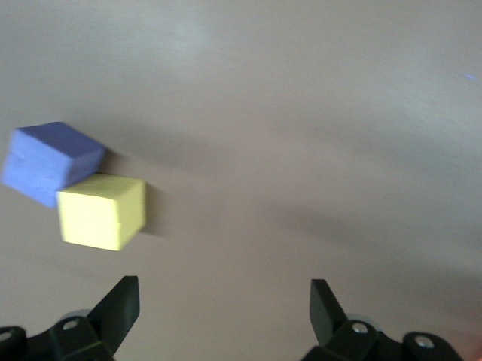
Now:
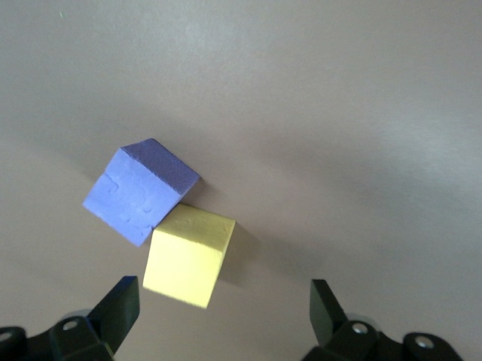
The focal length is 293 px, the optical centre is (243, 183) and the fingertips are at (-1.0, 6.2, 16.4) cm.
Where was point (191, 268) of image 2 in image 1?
[96, 218]
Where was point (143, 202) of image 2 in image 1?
[46, 171]
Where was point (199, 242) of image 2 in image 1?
[97, 195]
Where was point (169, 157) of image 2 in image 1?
[73, 134]
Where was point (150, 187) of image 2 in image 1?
[48, 157]
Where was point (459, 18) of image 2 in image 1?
out of view
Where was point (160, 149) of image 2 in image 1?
[65, 128]
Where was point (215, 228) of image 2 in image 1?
[118, 185]
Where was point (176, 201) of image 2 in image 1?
[73, 165]
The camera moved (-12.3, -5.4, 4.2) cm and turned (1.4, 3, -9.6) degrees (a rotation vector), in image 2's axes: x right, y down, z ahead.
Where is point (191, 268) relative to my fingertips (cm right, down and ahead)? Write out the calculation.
Same point in image 1: (96, 218)
Lens distortion: small
Without the rotation = (96, 218) rotated by (-1.4, -3, 9.6) degrees = (71, 199)
Parallax in x = 71 - 191 = -120 px
Pixels from centre = 71 - 243 = -172 px
Depth = (focal length × move right - pixels from centre × move ahead) / parallax = (293 × (-12.3) - (-172) × 4.2) / (-120) = (-3603.9 - (-722.4)) / (-120) = -2881.5 / (-120) = 24.0 cm
Right of the camera = (x - centre x) × depth / focal length = (191 - 243) × 24.0 / 293 = -4.3 cm
Down from the camera = (y - centre y) × depth / focal length = (268 - 183) × 24.0 / 293 = 7.0 cm
From the fingertips = (right, down, depth) - fingertips = (-4.3, 7.0, 24.0) - (-1.0, 6.2, 16.4) = (-3.3, 0.8, 7.6) cm
Would the fingertips close on that exact spot? no
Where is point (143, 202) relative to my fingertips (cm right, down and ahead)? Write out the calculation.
Same point in image 1: (46, 171)
Lens distortion: small
Without the rotation = (46, 171) rotated by (-1.4, -3, 9.6) degrees = (28, 143)
Parallax in x = 28 - 143 = -115 px
Pixels from centre = 28 - 243 = -215 px
Depth = (focal length × move right - pixels from centre × move ahead) / parallax = (293 × (-12.3) - (-215) × 4.2) / (-115) = (-3603.9 - (-903)) / (-115) = -2700.9 / (-115) = 23.5 cm
Right of the camera = (x - centre x) × depth / focal length = (143 - 243) × 23.5 / 293 = -8.0 cm
Down from the camera = (y - centre y) × depth / focal length = (202 - 183) × 23.5 / 293 = 1.5 cm
From the fingertips = (right, down, depth) - fingertips = (-8.0, 1.5, 23.5) - (-1.0, 6.2, 16.4) = (-7.0, -4.7, 7.1) cm
Would the fingertips close on that exact spot? no
